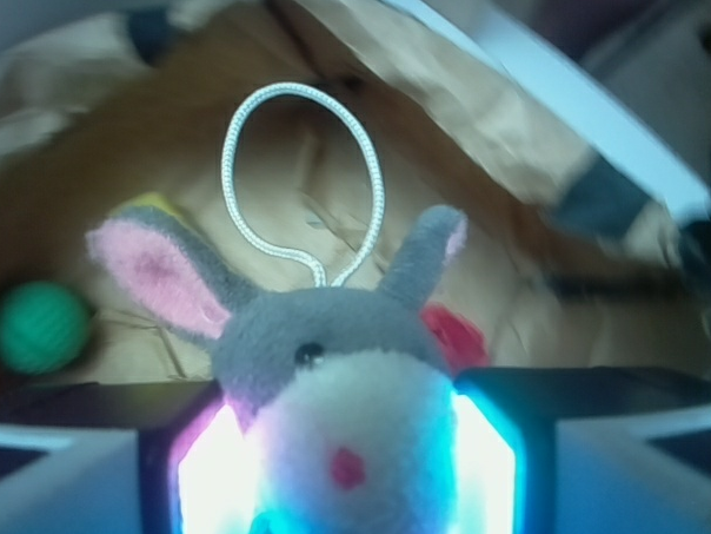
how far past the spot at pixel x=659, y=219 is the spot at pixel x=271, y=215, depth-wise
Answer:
10.2 centimeters
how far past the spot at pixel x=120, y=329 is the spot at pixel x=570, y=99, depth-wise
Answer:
4.2 centimeters
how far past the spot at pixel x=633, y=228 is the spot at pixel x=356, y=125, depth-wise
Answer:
10.4 centimeters
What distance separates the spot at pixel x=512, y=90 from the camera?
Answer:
10.4 centimeters
